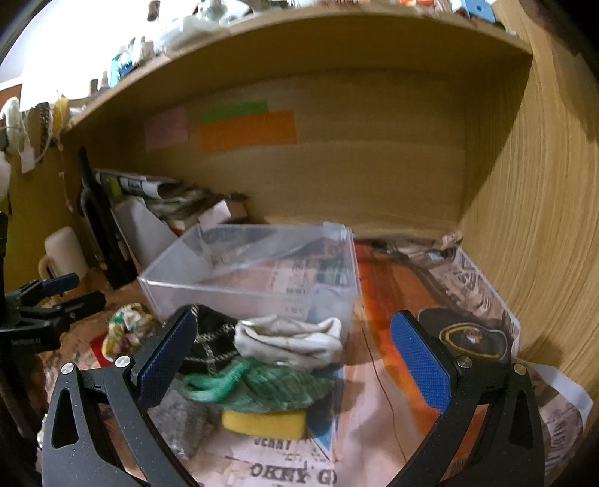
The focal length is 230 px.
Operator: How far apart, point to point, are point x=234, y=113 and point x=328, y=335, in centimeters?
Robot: distance from point x=234, y=113 to point x=328, y=335 is roughly 41.0 cm
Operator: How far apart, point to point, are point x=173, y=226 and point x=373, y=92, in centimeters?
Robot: distance from point x=173, y=226 to point x=373, y=92 is roughly 43.7 cm
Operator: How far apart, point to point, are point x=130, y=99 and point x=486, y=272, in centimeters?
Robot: distance from point x=130, y=99 to point x=486, y=272 is roughly 61.3 cm
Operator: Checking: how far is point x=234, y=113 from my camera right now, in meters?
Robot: From where the picture was taken, point x=234, y=113 is about 0.379 m away.
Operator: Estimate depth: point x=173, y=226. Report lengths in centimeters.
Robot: The estimated depth of point x=173, y=226 from the camera is 40.2 cm.
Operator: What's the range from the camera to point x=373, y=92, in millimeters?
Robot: Point x=373, y=92 appears at a camera distance of 306 mm.
